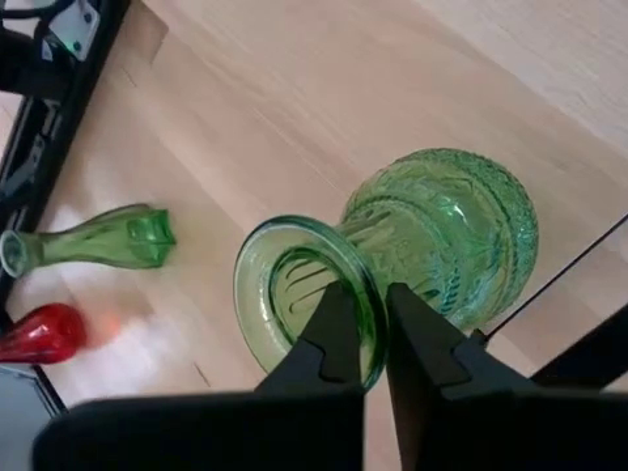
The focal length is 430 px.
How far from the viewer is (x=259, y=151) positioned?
0.350 meters

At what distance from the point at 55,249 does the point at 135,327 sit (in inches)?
5.94

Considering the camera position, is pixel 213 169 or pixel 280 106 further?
pixel 213 169

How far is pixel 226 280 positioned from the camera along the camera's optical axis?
385 mm

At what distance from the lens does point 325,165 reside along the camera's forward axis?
1.053 ft

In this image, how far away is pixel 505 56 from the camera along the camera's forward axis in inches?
8.48

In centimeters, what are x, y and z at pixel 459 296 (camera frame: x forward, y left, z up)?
(13.8, -4.8, -2.0)

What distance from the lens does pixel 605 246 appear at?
0.237m

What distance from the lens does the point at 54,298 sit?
0.532 meters

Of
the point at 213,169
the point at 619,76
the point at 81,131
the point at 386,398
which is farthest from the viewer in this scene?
the point at 81,131

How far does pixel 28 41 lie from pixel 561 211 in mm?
463

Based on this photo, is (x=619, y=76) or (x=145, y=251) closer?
(x=619, y=76)

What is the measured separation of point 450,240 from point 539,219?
10.5cm

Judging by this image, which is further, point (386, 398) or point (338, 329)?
point (386, 398)

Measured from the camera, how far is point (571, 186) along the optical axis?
0.206 metres

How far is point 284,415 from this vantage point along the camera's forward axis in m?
0.035

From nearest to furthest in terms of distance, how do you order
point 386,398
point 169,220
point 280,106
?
point 280,106
point 386,398
point 169,220

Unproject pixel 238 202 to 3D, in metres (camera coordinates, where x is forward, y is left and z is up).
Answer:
(0.367, 0.065, 0.029)

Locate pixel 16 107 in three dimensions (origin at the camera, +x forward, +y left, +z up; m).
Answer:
(0.519, 0.362, 0.155)

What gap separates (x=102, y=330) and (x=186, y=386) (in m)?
0.135

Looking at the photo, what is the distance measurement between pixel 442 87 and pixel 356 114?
54 millimetres

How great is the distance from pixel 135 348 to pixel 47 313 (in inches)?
4.41

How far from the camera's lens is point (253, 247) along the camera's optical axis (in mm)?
116
